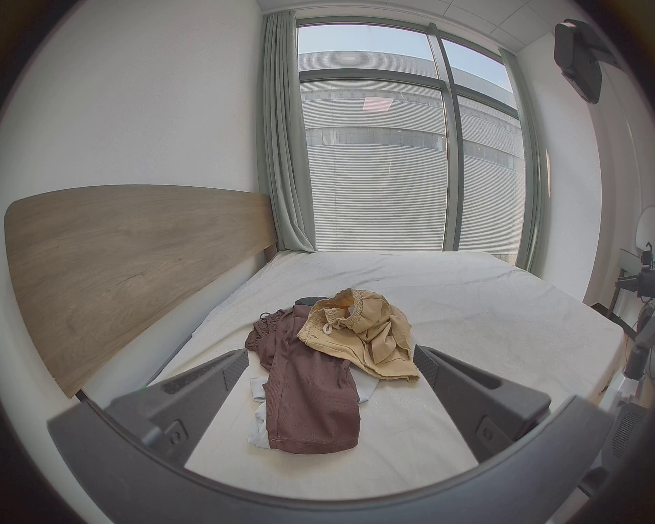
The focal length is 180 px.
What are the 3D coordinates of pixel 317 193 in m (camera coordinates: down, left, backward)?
(-0.598, 0.091, -1.477)

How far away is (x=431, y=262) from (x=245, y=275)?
124.2 centimetres

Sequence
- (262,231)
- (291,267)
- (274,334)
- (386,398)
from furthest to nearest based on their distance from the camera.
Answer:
1. (262,231)
2. (291,267)
3. (274,334)
4. (386,398)

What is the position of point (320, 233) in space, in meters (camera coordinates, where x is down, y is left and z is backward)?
(-0.262, 0.062, -1.562)

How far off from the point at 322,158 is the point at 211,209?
109.3 centimetres

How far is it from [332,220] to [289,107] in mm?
1006

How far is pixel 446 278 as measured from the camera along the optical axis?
85.6 cm

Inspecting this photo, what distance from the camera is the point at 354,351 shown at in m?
0.37

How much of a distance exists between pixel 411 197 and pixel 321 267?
108.5 cm

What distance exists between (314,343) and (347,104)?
1818mm

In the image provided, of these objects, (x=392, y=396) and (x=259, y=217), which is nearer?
(x=392, y=396)

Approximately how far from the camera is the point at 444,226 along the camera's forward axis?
149.6cm

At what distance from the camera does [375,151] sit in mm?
1353

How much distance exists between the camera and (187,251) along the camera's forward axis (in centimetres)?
52.6

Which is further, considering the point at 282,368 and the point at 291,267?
the point at 291,267

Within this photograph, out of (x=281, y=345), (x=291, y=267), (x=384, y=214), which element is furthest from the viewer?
(x=384, y=214)

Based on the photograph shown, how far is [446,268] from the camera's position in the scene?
1011 mm

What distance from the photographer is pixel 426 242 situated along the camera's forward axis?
1.55 meters

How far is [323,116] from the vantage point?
1278mm

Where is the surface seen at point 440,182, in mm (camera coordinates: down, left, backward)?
(-748, -1056, -1391)

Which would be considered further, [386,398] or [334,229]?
[334,229]

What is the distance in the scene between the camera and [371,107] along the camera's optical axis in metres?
1.23

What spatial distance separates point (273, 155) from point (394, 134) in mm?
1063
